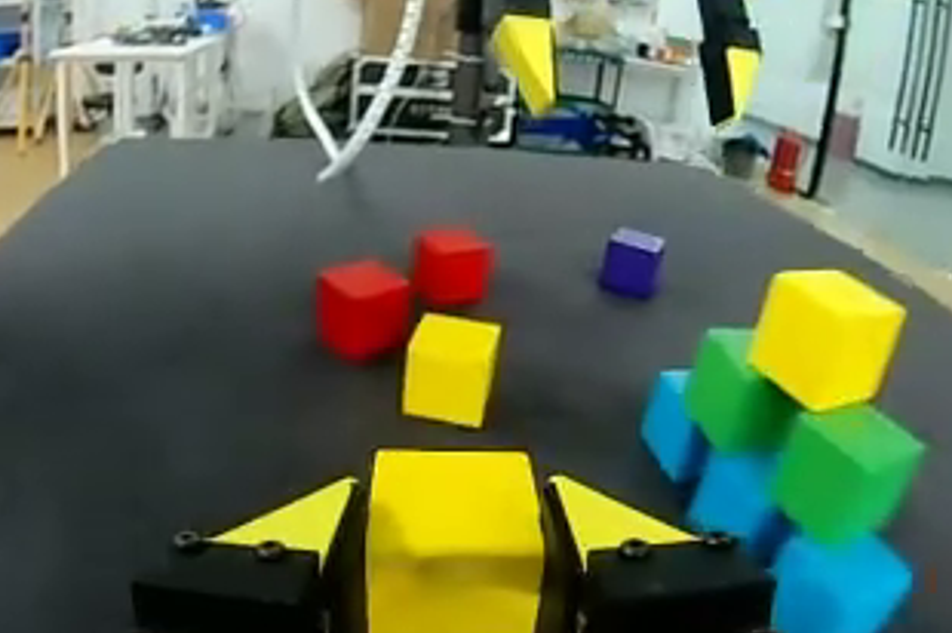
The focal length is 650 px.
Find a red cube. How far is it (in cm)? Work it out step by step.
Pixel: (357, 296)
Opposite edges: (363, 262), (363, 357)
Size in the image = 357 − 262 = 95 px
True size ≈ 4.2 cm
Depth = focal length × true size / size in the image = 650 × 4.2 / 95 = 28.7 cm
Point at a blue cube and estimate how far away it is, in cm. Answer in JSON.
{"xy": [842, 594], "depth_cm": 13.0}
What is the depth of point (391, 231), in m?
0.422
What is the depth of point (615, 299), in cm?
36.3
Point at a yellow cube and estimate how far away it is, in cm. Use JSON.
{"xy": [830, 333], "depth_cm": 15.1}
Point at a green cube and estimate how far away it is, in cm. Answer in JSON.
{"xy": [849, 465], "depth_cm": 13.9}
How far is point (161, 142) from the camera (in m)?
0.575
